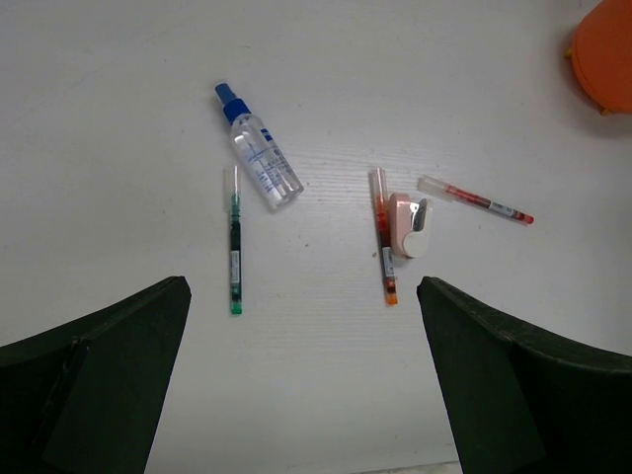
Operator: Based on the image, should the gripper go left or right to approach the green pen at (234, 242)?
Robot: left
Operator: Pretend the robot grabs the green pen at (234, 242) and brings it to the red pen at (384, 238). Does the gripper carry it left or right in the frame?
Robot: right
